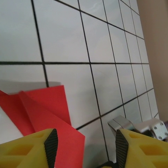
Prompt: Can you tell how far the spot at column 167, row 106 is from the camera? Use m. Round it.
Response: 0.59

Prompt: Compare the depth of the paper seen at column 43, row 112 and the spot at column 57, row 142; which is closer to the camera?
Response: spot at column 57, row 142

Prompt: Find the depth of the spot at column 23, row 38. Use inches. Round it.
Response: 6

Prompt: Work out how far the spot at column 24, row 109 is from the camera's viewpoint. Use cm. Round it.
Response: 15

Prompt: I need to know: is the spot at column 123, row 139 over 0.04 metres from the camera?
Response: Yep.

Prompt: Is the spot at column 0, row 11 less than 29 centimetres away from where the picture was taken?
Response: Yep.

